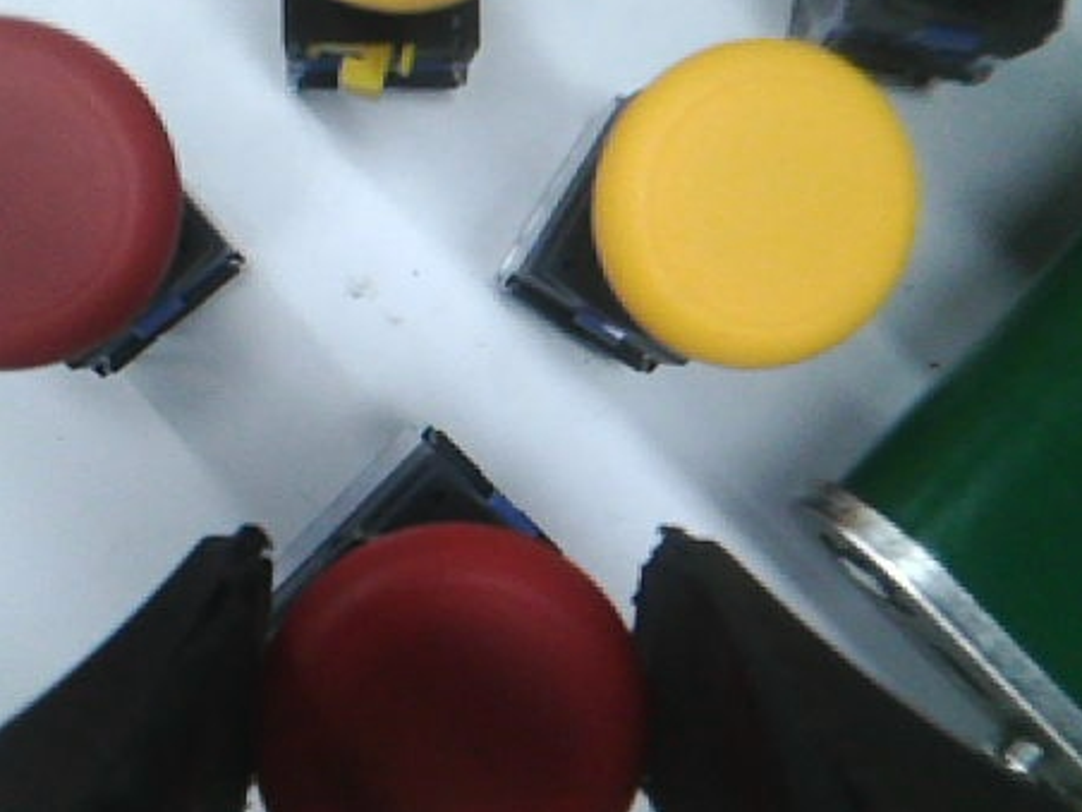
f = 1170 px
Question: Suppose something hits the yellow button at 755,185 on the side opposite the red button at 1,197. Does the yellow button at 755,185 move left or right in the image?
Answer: Left.

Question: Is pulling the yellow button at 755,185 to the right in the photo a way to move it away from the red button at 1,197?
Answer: Yes.

